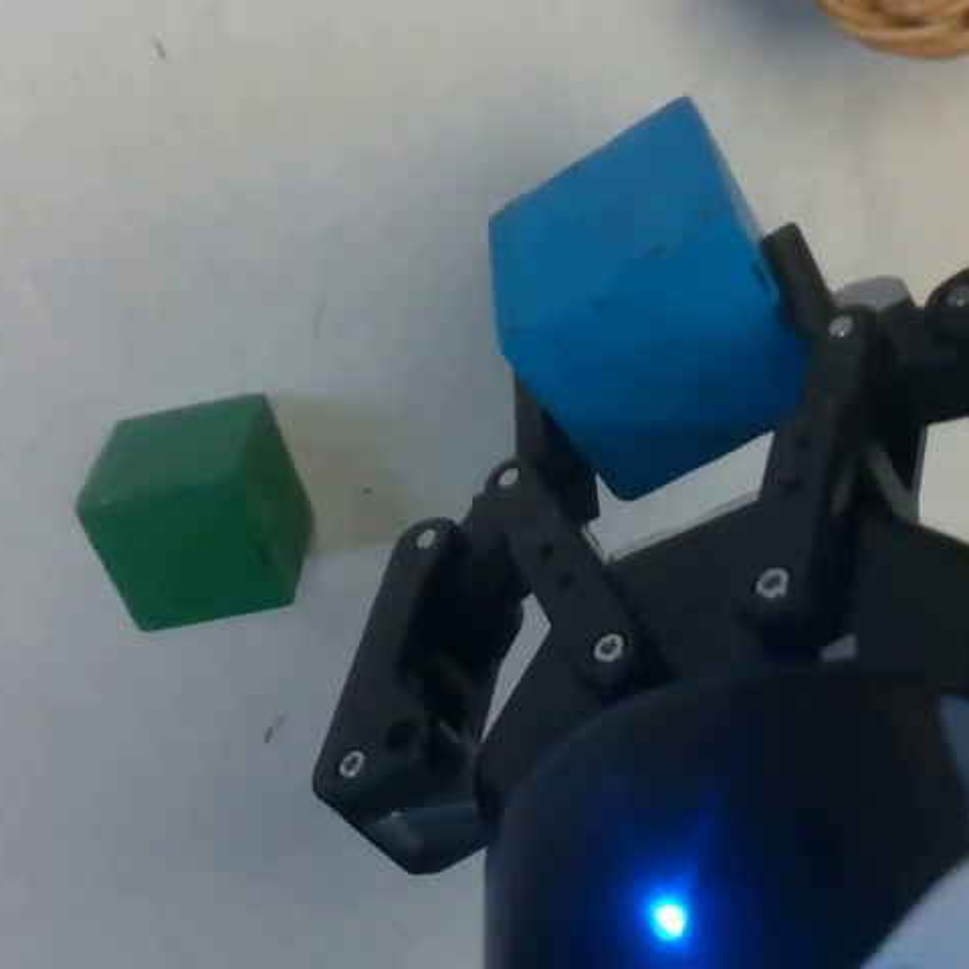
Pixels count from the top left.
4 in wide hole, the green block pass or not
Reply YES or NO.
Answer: YES
